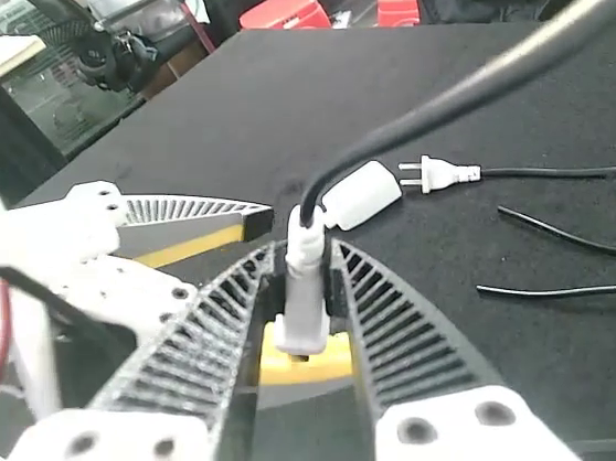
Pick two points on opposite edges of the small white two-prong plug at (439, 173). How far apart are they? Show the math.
Physical size ≈ 2.0 cm
Edges: (436, 158), (443, 187)
Size in pixels = √((443 - 436)² + (187 - 158)²) = 30 px
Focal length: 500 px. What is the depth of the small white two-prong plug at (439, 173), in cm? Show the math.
Distance from the camera = focal length × physical size / size in pixels = 500 × 2.0 / 30 = 33.3 cm
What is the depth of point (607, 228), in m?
0.28
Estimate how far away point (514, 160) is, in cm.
34.3
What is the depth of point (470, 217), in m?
0.32
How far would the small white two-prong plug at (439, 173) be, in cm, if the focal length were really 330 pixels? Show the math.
Distance from the camera = focal length × physical size / size in pixels = 330 × 2.0 / 30 = 22.0 cm
